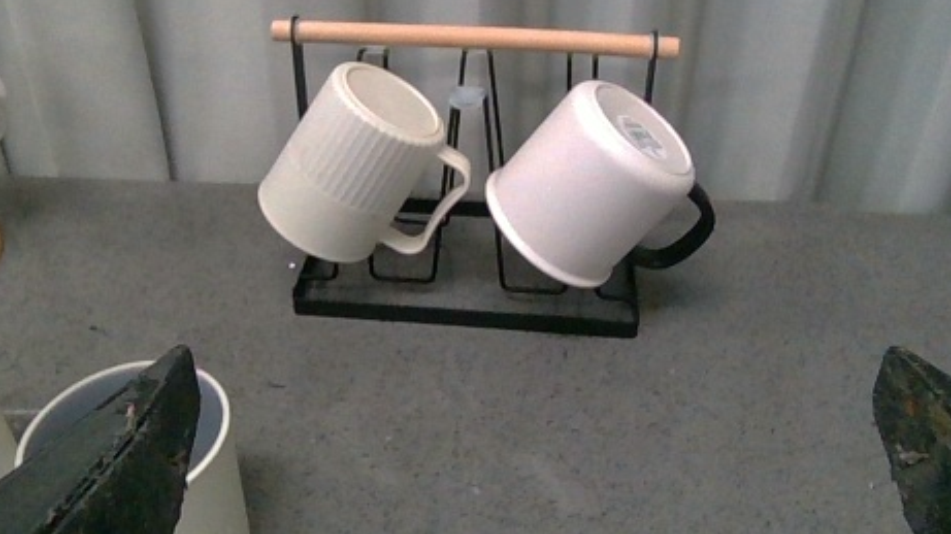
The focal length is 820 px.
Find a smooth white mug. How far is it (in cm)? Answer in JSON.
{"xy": [349, 168], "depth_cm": 45.9}
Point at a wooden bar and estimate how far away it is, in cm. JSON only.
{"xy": [312, 29], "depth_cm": 51.5}
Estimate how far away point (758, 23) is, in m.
0.623
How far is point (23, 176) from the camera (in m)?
0.699
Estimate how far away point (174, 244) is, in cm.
61.4
